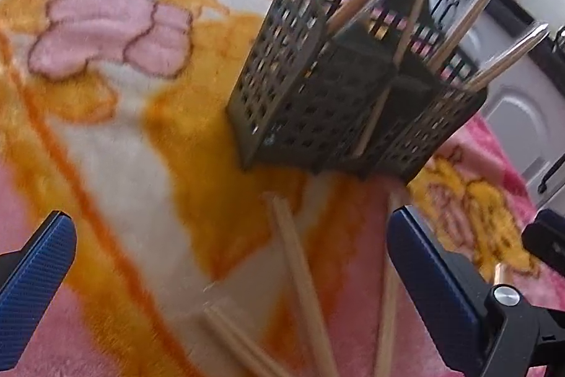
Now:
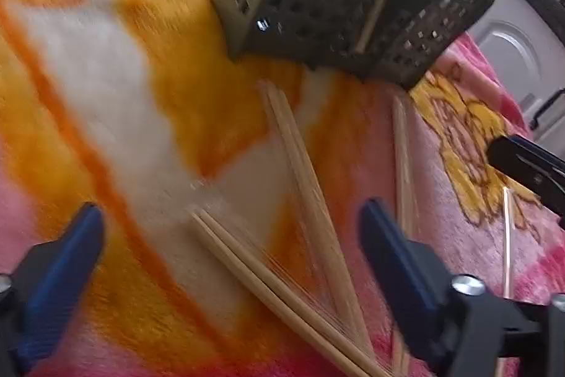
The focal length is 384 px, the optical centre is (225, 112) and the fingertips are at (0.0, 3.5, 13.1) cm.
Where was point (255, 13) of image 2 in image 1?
[263, 131]
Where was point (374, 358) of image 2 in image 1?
out of view
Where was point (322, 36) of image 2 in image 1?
[324, 146]
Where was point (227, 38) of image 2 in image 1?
[240, 149]
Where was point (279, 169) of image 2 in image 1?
[278, 270]
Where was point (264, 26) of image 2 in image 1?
[272, 141]
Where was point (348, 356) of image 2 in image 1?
out of view
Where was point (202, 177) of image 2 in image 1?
[213, 279]
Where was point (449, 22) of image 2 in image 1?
[443, 121]
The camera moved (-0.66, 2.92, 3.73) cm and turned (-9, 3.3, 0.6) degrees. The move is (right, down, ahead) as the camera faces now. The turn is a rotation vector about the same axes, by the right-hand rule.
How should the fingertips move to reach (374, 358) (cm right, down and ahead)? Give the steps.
Same point in image 1: out of view, so can't triangulate
Depth by eye ≈ 12.4 cm
Right of the camera ≈ 6.1 cm
Down from the camera ≈ 10.1 cm
From the fingertips = (right, down, depth) - fingertips = (6.1, 10.1, 12.4) - (0.0, 3.5, 13.1) = (6.1, 6.6, -0.7) cm
Between the fingers? no
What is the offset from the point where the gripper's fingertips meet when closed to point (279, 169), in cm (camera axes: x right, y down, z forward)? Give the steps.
Same point in image 1: (278, 270)
Lens distortion: too large to triangulate
Depth by eye ≈ 17.9 cm
Right of the camera = (x - centre x) × depth / focal length = (279 - 225) × 17.9 / 384 = 2.5 cm
Down from the camera = (y - centre y) × depth / focal length = (169 - 112) × 17.9 / 384 = 2.7 cm
From the fingertips = (right, down, depth) - fingertips = (2.5, 2.7, 17.9) - (0.0, 3.5, 13.1) = (2.5, -0.8, 4.8) cm
Between the fingers? no
